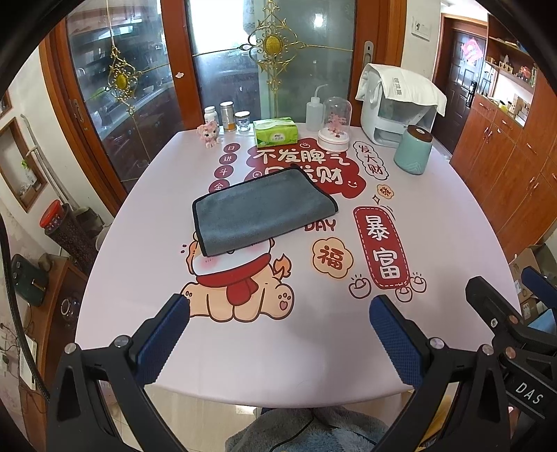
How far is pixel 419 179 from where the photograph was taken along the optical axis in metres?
0.555

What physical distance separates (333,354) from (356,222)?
28.4 centimetres

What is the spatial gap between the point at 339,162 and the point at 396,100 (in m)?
0.289

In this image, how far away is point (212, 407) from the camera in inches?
29.90

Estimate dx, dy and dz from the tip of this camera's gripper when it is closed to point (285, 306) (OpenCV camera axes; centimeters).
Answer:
(1.5, 8.3, 21.7)

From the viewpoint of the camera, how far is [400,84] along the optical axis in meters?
0.461

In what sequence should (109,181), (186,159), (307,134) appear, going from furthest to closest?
(109,181) → (307,134) → (186,159)

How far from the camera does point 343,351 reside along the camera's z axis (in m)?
0.295

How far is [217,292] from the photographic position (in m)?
0.363

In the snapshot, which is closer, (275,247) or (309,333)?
(309,333)

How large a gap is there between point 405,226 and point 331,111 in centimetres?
39.5

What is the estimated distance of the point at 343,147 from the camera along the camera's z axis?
617 millimetres

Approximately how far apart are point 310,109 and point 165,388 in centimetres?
86.4

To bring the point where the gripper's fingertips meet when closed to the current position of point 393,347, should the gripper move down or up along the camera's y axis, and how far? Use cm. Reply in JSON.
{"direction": "down", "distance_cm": 1.7}

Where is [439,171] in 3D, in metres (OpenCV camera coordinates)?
(0.588, -0.233, 0.590)

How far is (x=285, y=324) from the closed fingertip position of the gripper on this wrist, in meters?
0.226

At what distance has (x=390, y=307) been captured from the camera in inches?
3.61

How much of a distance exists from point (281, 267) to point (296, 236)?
75 mm

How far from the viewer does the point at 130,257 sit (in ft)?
1.339

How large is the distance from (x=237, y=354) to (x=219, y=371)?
43mm

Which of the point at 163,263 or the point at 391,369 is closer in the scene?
the point at 391,369

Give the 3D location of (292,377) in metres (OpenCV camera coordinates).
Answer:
(0.024, 0.215, 0.274)

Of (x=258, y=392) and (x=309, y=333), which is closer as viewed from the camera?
(x=258, y=392)

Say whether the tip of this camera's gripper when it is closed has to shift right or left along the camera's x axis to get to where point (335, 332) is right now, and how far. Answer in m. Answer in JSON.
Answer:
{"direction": "right", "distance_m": 0.095}

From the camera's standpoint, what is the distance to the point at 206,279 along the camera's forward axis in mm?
378

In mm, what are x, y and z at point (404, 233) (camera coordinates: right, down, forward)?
(291, -4, 431)

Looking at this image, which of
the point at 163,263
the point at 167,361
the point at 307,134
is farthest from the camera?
the point at 307,134
